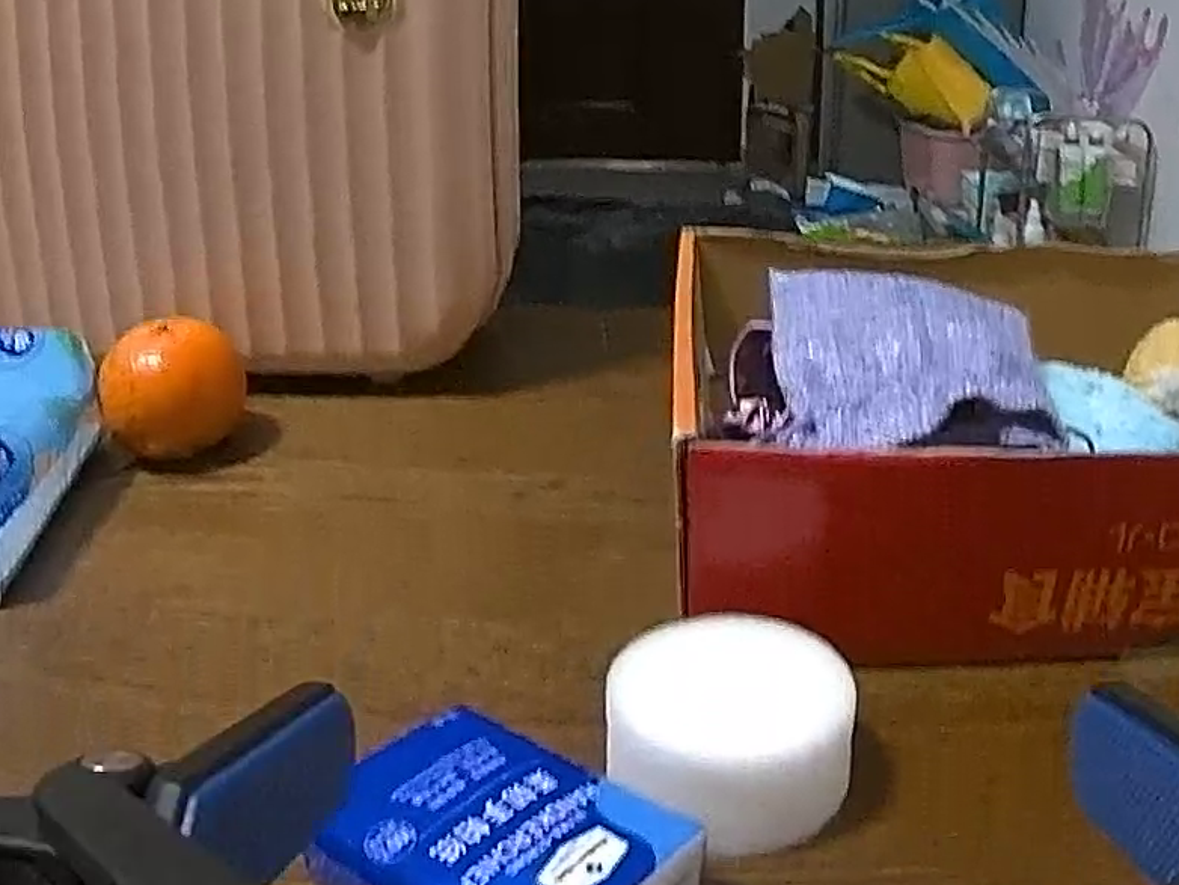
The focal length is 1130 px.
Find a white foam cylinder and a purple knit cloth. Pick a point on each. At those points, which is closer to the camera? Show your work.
White foam cylinder: pixel (725, 712), depth ≈ 25.2 cm
Purple knit cloth: pixel (876, 358), depth ≈ 32.8 cm
Compare the depths: 25.2 < 32.8
Answer: white foam cylinder
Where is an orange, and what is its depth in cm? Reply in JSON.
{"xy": [174, 379], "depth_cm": 41.1}
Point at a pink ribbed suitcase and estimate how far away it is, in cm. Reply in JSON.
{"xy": [223, 79], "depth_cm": 43.3}
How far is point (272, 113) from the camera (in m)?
0.440
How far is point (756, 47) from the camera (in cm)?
443.8
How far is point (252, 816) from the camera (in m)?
0.108
